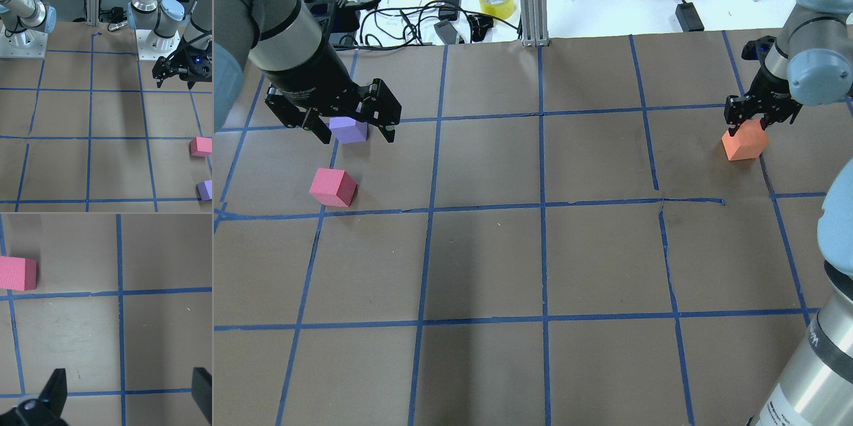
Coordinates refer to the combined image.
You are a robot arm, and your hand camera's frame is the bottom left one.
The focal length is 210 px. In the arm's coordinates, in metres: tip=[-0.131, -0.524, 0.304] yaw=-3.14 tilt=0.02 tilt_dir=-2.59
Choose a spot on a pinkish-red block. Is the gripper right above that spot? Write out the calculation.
Pinkish-red block: at (13, 273)
Where the gripper would land: (120, 311)
Gap right in the picture ~ -0.197 m
Gap up in the picture ~ 0.082 m
Picture right, in the arm's axes = (cos(yaw), sin(yaw)) = (cos(-3.14), sin(-3.14)) = (-1.000, -0.002)
Picture up, in the arm's axes = (-sin(yaw), cos(yaw)) = (0.002, -1.000)
Move = gap right * picture right + gap up * picture up = -0.197 * (-1.000, -0.002) + 0.082 * (0.002, -1.000) = (0.197, -0.082) m
New position = tip + move = (-0.131, -0.524) + (0.197, -0.082) = (0.066, -0.606) m
Distance to move = sqrt(0.197**2 + (-0.082)**2) = 0.213 m
Lined up (within 0.02 m)? 0.213 >= 0.02, so no
